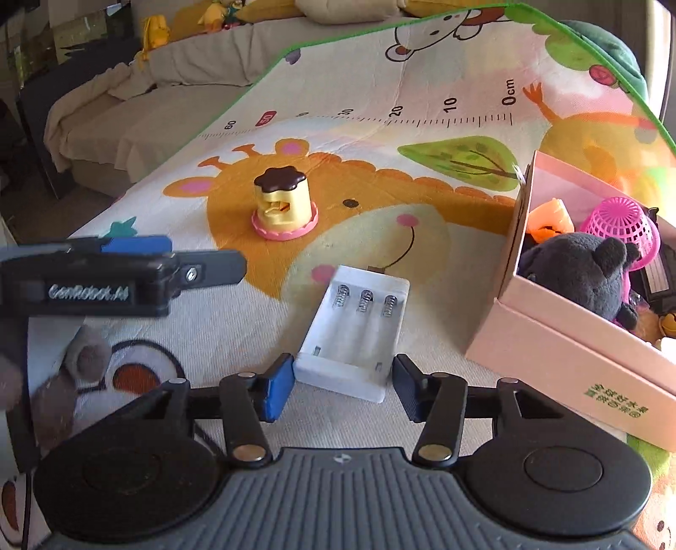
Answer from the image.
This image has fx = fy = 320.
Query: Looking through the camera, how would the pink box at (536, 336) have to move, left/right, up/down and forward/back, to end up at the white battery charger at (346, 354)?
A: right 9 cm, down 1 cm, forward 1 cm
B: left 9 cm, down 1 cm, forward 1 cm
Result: B: left 9 cm, down 1 cm, forward 1 cm
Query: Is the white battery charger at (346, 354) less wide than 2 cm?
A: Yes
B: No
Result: B: No
